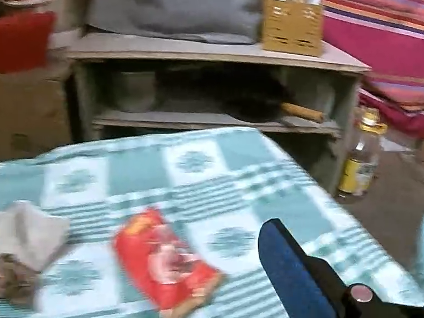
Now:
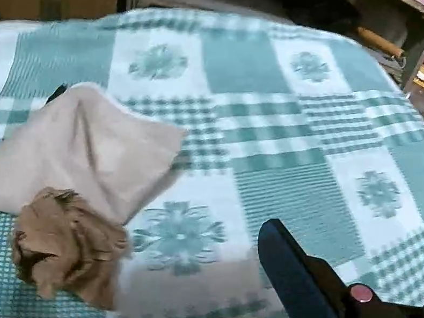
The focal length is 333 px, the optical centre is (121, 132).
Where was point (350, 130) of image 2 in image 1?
[218, 201]
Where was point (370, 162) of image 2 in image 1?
[230, 221]
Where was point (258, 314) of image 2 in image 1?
[117, 316]
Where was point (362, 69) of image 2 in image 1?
[245, 151]
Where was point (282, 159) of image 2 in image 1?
hidden
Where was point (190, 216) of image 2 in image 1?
[81, 267]
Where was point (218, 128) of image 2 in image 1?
[108, 218]
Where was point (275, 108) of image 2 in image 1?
[154, 198]
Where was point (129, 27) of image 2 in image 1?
[57, 159]
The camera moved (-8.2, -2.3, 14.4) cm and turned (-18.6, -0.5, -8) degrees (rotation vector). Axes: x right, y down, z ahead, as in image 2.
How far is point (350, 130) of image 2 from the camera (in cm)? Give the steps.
In image 1: (218, 201)
Lens distortion: too large to triangulate
Depth ≈ 22.8 cm
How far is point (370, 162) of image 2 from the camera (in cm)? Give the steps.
In image 1: (230, 221)
Lens distortion: too large to triangulate
Depth ≈ 20.4 cm
